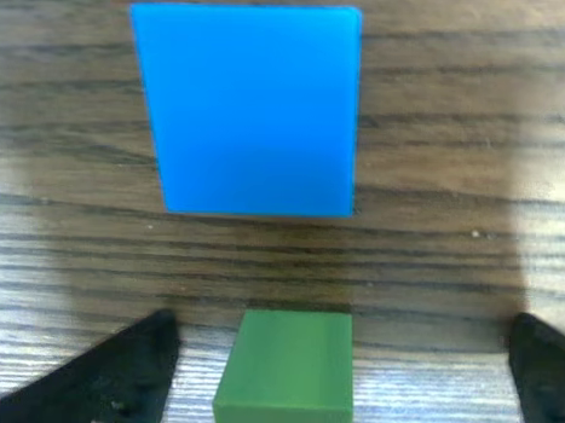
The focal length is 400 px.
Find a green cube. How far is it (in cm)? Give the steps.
Position in the image: (282, 363)
Edge pixels: (226, 366), (351, 366)
Size in the image = 351 − 226 = 125 px
Actual size ≈ 2.5 cm
Depth = focal length × actual size / size in the image = 400 × 2.5 / 125 = 8.0 cm
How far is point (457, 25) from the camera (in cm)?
7.0
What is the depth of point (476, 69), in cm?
7.4
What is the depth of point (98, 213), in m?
0.086
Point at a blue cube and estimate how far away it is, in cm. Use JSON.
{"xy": [246, 109], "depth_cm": 4.9}
